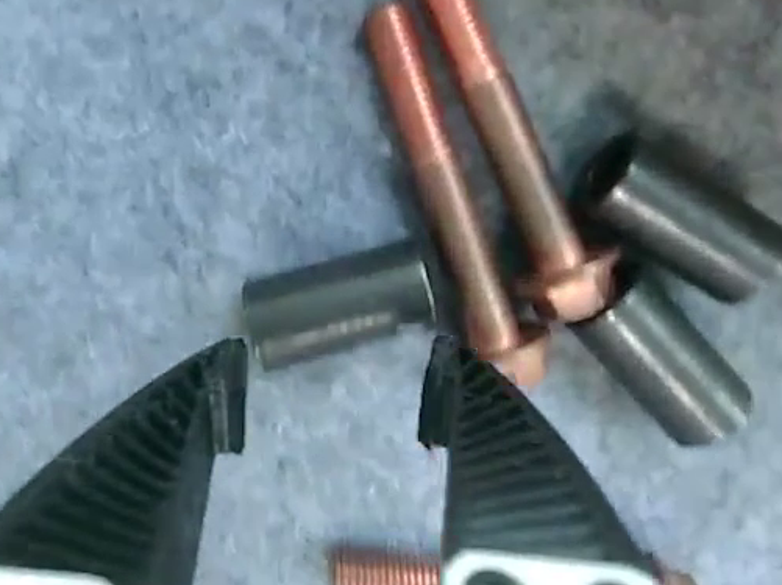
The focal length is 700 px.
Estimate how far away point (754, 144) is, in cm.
13.8
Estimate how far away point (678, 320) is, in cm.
13.1
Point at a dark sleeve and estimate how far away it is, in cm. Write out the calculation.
Position in the image: (336, 303)
Edge pixels: (244, 328), (436, 279)
Size in the image = √((436 − 244)² + (328 − 279)²) = 198 px
Physical size ≈ 3.9 cm
Distance from the camera = focal length × physical size / size in the image = 700 × 3.9 / 198 = 13.8 cm
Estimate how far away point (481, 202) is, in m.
0.14
